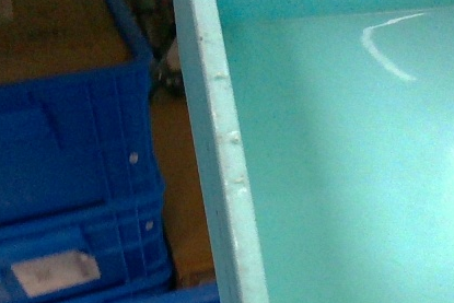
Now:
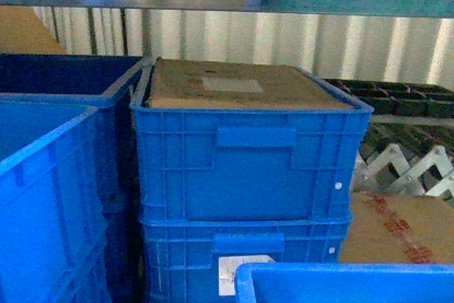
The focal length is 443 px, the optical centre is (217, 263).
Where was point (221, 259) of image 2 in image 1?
[13, 266]
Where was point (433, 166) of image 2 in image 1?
hidden
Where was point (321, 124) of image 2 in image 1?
[83, 94]
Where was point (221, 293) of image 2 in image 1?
[31, 294]
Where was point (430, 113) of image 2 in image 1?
out of view
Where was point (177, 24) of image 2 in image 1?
out of view
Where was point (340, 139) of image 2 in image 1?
[117, 105]
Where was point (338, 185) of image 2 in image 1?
[133, 158]
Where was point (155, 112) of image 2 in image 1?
out of view
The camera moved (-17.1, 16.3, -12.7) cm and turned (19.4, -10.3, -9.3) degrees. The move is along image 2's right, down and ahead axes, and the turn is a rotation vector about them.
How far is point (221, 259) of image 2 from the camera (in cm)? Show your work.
Same point in image 1: (13, 266)
Lens distortion: small
Without the rotation = (13, 266) rotated by (-19.4, 10.3, 9.3) degrees = (86, 390)
Disparity in x = 86 - 221 = -135 px
Pixels from centre = 86 - 217 = -131 px
Depth = (focal length * move right - pixels from centre * move ahead) / disparity = (443 * (-17.1) - (-131) * (-12.7)) / (-135) = (-7575.3 - 1663.7) / (-135) = -9239 / (-135) = 68.4 cm
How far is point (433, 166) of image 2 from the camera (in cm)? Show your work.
Same point in image 1: hidden, so can't triangulate
Depth by eye: about 114.5 cm
